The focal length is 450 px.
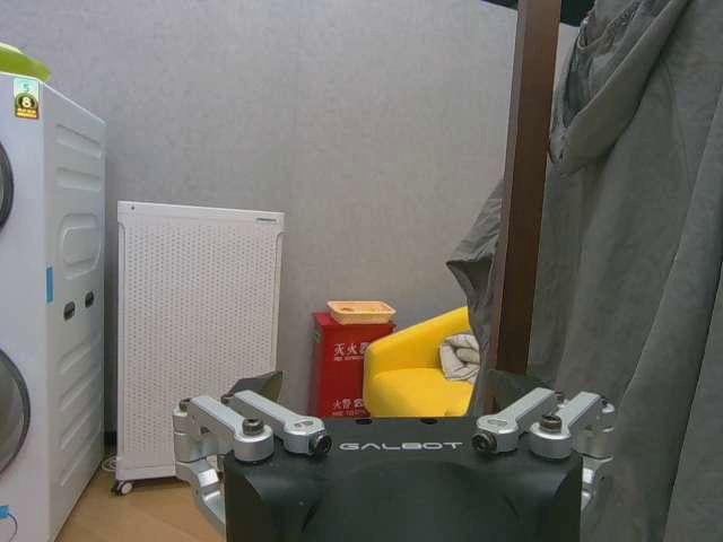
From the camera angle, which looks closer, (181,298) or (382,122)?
(181,298)

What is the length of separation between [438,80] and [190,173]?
103.7cm

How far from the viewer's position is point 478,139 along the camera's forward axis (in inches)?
73.99

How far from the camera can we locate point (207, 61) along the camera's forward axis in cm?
152.1

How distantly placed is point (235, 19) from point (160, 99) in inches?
15.07

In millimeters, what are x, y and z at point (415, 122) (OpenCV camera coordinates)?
(211, -624, 1788)

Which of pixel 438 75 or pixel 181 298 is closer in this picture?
pixel 181 298

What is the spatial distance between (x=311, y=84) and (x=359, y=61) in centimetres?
21.2

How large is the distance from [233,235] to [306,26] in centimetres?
89.4

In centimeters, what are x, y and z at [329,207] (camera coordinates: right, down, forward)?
(-13.0, -27.2, 172.7)

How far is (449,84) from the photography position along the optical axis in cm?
180.5

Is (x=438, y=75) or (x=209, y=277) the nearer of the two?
(x=209, y=277)

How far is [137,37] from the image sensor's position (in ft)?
4.759

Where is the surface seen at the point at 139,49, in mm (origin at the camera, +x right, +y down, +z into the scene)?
(-738, -755, 1456)

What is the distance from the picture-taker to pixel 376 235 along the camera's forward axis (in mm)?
1805

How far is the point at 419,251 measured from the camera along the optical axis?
186.3cm

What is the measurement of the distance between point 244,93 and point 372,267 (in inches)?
31.65

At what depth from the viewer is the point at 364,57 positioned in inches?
66.43

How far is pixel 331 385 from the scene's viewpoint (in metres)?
1.485

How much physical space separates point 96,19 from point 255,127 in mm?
579

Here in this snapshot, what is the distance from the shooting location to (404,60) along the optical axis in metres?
1.736
